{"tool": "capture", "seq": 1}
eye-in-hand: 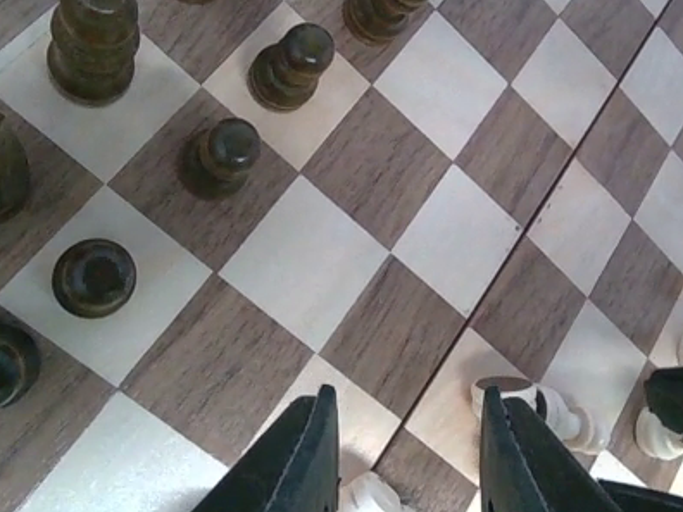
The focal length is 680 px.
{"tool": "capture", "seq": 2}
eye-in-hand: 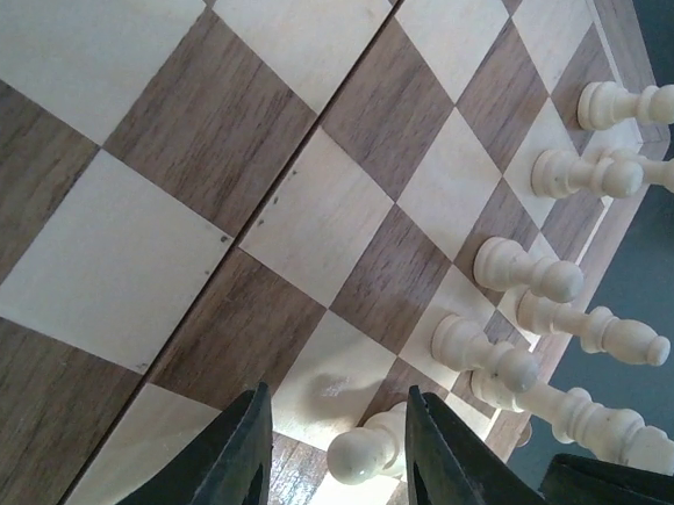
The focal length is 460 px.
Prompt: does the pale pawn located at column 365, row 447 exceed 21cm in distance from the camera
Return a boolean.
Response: false

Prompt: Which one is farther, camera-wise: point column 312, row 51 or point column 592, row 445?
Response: point column 592, row 445

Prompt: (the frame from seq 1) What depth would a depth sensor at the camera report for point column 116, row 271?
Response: around 12.1cm

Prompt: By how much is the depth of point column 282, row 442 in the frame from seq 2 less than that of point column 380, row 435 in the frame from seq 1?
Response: 5.8cm

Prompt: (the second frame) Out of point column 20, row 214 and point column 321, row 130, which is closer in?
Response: point column 20, row 214

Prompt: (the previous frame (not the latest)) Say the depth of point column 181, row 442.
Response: around 15.0cm

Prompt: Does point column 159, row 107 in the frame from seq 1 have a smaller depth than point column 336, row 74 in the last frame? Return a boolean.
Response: false

